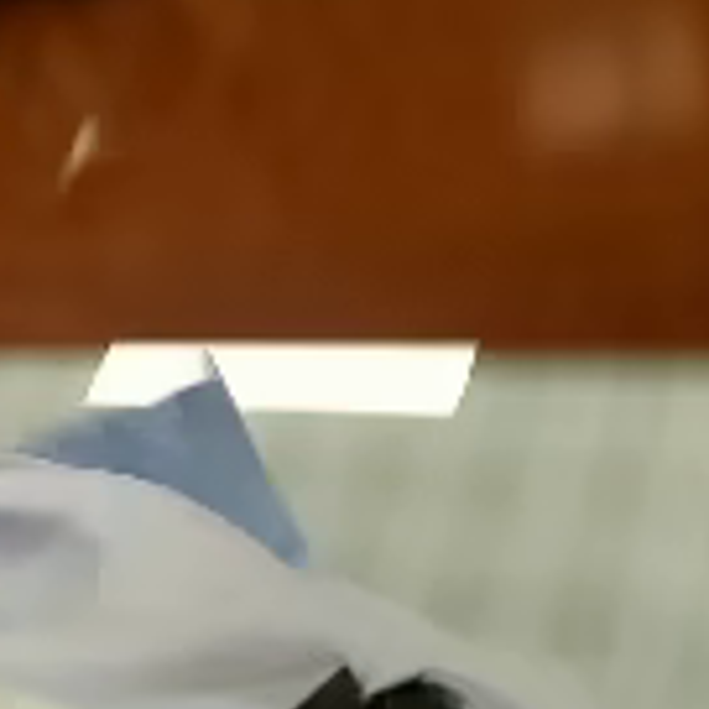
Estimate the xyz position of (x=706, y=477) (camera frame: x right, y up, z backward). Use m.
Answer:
(0.193, -0.067, -0.651)

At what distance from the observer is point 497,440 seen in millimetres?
724

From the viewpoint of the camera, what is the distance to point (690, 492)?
0.65 meters

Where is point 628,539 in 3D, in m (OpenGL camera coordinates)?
(0.151, -0.102, -0.654)

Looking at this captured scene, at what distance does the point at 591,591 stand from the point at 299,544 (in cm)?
19.2

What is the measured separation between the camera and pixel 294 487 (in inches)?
30.41

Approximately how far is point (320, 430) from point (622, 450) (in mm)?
205

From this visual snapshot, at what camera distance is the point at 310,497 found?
763 millimetres

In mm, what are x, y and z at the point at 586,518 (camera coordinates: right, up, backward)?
(132, -93, -672)

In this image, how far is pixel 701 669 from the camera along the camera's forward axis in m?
0.61

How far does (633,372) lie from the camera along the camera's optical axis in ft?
2.33

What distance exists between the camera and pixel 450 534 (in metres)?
0.70

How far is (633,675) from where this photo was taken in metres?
0.62

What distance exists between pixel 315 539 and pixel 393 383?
11.4cm

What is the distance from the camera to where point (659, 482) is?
2.174 ft
